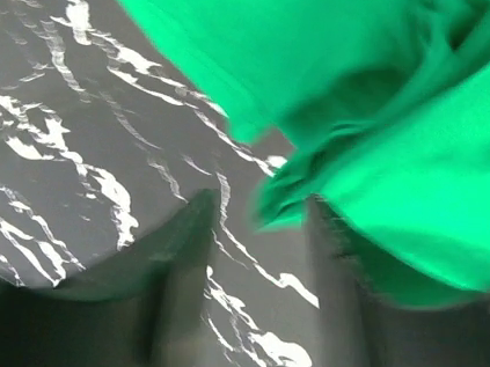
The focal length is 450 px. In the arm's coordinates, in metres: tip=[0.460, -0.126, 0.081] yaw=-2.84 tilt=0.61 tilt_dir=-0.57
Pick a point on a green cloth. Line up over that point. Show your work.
Green cloth: pixel (424, 20)
Spot straight below the gripper: (304, 154)
Gap right in the picture ≈ 0.038 m
Gap up in the picture ≈ 0.056 m
Picture right, in the arm's axes = (cos(yaw), sin(yaw)) = (cos(-2.84), sin(-2.84)) = (-0.955, -0.297)
Picture up, in the arm's axes = (-sin(yaw), cos(yaw)) = (0.297, -0.955)
Move = gap right · picture right + gap up · picture up = 0.038 · (-0.955, -0.297) + 0.056 · (0.297, -0.955) = (-0.020, -0.065) m
Goal = tip + move = (0.460, -0.126) + (-0.020, -0.065) = (0.440, -0.191) m
Distance to move = √((-0.020)² + (-0.065)²) = 0.068 m
Lined up before moving (within 0.02 m)? 0.068 ≥ 0.02, so no
